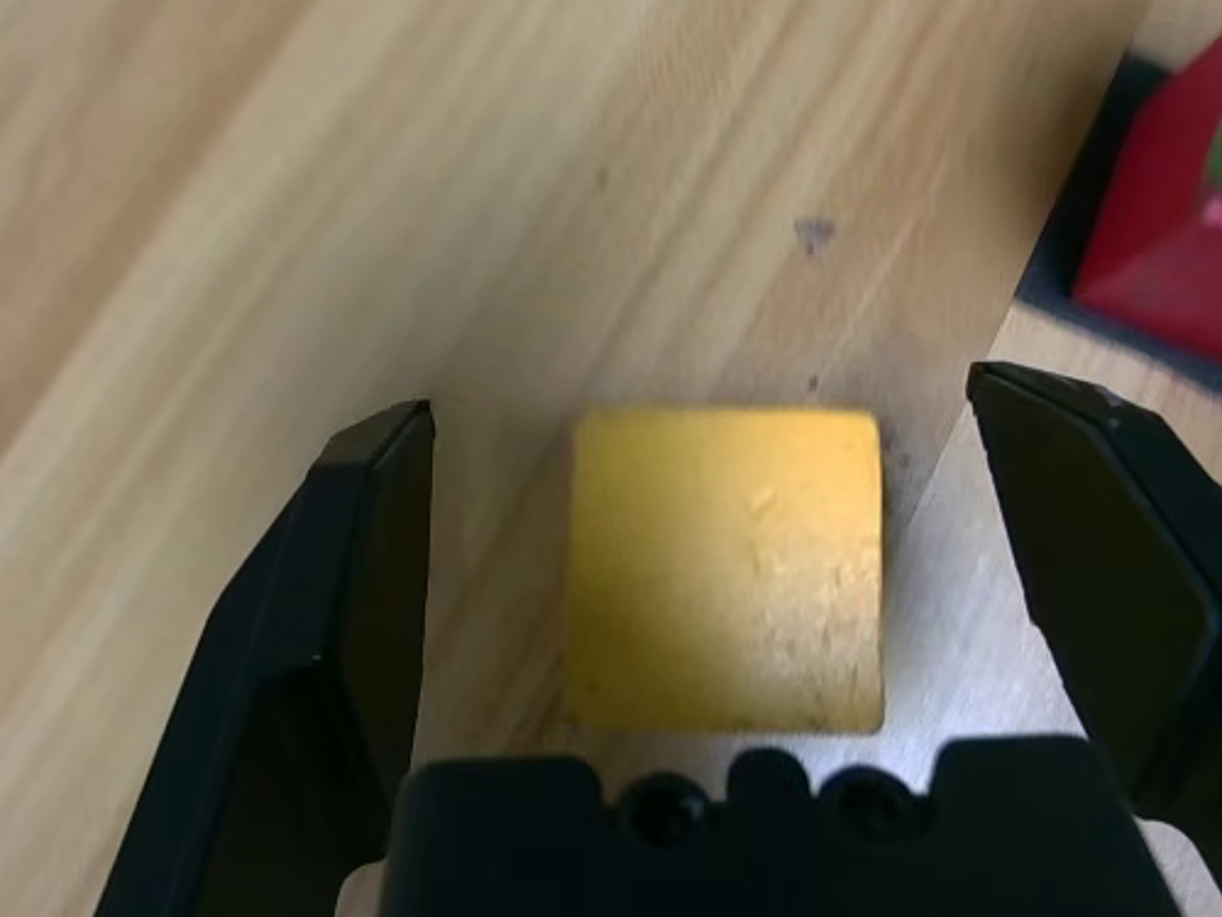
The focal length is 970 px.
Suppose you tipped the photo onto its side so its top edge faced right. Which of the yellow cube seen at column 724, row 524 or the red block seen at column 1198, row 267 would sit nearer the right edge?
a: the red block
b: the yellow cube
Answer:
a
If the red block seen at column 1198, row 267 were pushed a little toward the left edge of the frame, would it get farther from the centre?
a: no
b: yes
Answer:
a
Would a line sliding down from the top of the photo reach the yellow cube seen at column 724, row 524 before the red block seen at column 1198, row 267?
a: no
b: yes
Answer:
a
